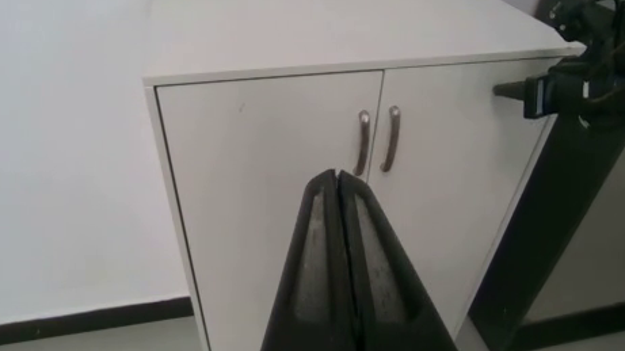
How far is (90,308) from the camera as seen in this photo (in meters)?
1.084

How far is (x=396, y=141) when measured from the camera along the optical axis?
2.075ft

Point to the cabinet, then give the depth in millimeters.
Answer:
(274,159), 595 millimeters

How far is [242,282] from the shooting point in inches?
29.17

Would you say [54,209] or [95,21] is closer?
[95,21]

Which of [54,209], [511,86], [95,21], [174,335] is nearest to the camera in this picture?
[511,86]

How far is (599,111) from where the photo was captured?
0.500m

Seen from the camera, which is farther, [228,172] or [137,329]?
[137,329]

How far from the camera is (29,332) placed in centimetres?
106.8

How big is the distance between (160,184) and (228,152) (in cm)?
39.4

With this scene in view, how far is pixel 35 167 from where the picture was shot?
823 mm

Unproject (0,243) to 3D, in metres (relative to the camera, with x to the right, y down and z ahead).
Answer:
(-0.663, 0.144, 0.906)

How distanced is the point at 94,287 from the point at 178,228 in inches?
23.47

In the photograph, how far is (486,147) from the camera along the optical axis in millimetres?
704

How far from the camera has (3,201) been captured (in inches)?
33.37

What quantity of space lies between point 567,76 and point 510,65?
0.117m

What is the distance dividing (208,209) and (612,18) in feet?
1.735

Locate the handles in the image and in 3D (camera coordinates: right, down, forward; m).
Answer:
(392, 147), at (0.114, -0.040, 0.641)

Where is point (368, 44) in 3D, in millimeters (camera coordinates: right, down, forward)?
(72, -171, 591)
